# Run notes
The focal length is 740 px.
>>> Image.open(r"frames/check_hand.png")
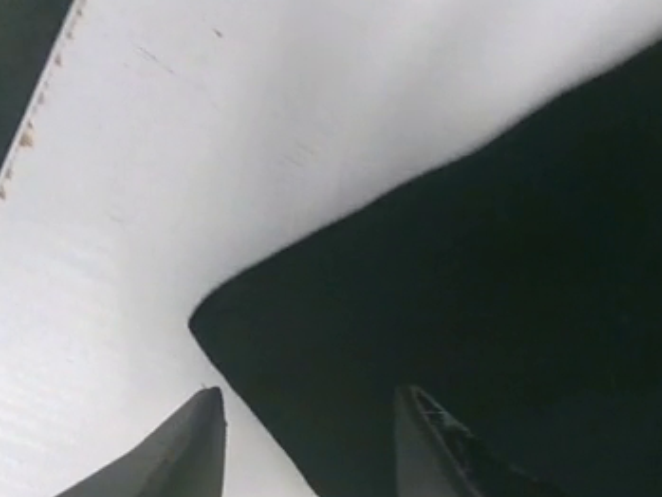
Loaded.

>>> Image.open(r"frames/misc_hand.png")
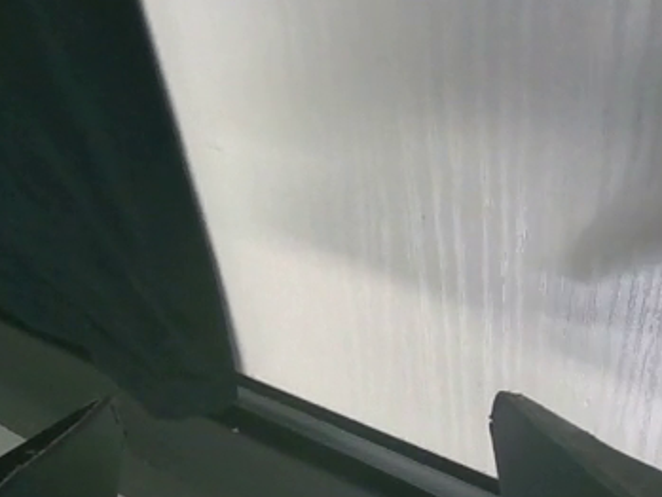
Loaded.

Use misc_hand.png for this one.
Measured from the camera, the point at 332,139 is 16.3cm away.
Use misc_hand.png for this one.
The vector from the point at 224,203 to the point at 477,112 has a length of 8.0cm.
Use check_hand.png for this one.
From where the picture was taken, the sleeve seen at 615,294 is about 16.4cm away.
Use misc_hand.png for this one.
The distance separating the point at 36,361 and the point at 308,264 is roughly 21.9cm.
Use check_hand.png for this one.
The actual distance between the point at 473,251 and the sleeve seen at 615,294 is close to 3.6cm.
